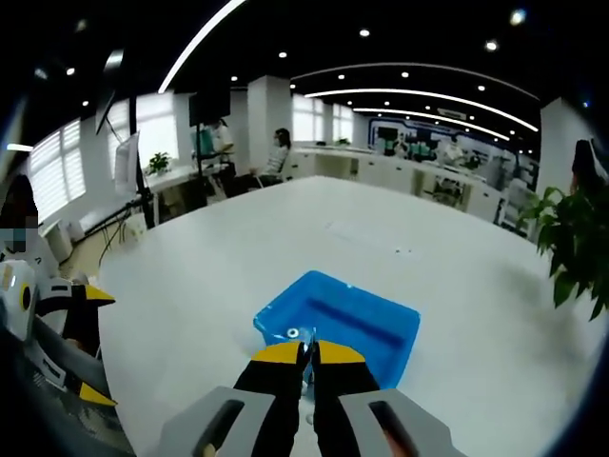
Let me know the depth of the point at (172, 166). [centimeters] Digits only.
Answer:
340
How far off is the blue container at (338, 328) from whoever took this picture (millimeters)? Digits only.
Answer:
255
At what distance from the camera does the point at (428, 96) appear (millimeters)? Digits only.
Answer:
3331
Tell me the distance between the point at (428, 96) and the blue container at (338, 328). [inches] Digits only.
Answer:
226
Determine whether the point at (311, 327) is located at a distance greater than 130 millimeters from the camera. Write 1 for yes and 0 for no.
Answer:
1
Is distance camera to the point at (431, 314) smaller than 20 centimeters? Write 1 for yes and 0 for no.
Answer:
0
